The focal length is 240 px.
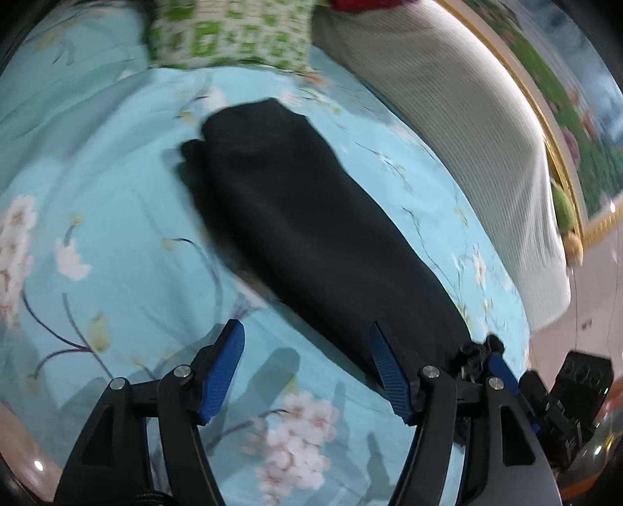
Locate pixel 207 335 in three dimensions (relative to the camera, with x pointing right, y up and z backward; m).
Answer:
(-0.050, -0.038, -0.109)

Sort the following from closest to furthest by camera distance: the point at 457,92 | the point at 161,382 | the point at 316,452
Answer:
the point at 161,382 → the point at 316,452 → the point at 457,92

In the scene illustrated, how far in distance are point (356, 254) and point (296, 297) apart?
5.7 cm

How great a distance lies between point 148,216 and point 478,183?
68.7 centimetres

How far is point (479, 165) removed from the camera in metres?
0.457

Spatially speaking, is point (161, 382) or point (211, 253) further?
point (211, 253)

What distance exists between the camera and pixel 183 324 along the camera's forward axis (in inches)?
4.07

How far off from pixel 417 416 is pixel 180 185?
16.8 centimetres

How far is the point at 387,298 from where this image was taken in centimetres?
17.5

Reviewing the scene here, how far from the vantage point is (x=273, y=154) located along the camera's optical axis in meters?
0.156

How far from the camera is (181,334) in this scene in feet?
0.331

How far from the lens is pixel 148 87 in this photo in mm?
120

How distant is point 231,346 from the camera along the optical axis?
9.5 cm

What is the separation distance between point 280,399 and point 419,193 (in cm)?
40.7

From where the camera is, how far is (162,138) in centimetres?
12.9

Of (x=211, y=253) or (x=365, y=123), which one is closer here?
(x=211, y=253)

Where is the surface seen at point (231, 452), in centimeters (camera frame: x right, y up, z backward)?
(-3.7, -9.5, -8.6)

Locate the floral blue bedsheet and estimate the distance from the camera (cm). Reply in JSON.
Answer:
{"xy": [117, 218], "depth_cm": 9.8}
